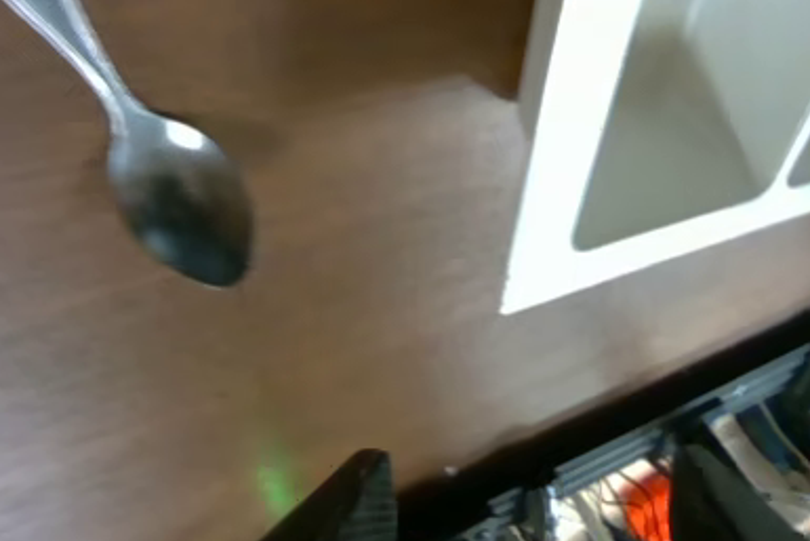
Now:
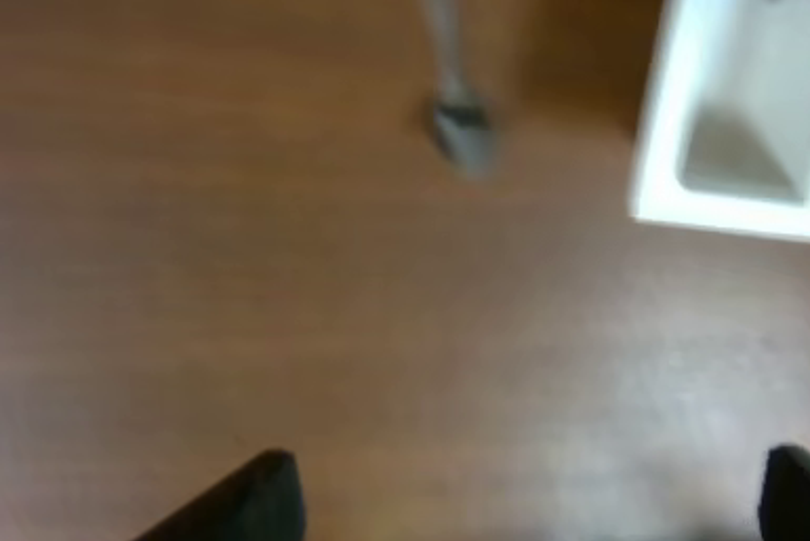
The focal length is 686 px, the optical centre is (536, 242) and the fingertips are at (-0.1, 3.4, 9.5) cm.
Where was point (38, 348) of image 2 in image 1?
out of view
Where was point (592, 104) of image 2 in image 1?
[425, 72]
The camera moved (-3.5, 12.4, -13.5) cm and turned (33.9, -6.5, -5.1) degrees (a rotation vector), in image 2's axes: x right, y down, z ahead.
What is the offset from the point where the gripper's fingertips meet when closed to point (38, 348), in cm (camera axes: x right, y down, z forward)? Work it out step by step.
In image 1: out of view, so can't triangulate
Depth ≈ 25.7 cm
Right of the camera ≈ -18.9 cm
Down from the camera ≈ 4.0 cm
Offset = (right, down, depth) − fingertips = (-18.9, 4.0, 25.7) − (-0.1, 3.4, 9.5) = (-18.8, 0.6, 16.2) cm
Between the fingers? no
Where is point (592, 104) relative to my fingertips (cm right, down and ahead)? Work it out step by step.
In image 1: (425, 72)
Lens distortion: small
Corrected for the turn = (425, 72) rotated by (-33.9, 6.5, 5.1) degrees = (501, 485)
Parallax in y = 485 − 104 = 381 px
Pixels from centre = 485 − 242 = 243 px
Depth = (focal length × move down − pixels from centre × move ahead) / parallax = (686 × 12.4 − 243 × (-13.5)) / 381 = (8506.4 − (-3280.5)) / 381 = 11786.9 / 381 = 30.9 cm
Right of the camera = (x − centre x) × depth / focal length = (592 − 536) × 30.9 / 686 = 2.5 cm
Down from the camera = (y − centre y) × depth / focal length = (104 − 242) × 30.9 / 686 = -6.2 cm
Offset = (right, down, depth) − fingertips = (2.5, -6.2, 30.9) − (-0.1, 3.4, 9.5) = (2.6, -9.6, 21.4) cm
Between the fingers? no
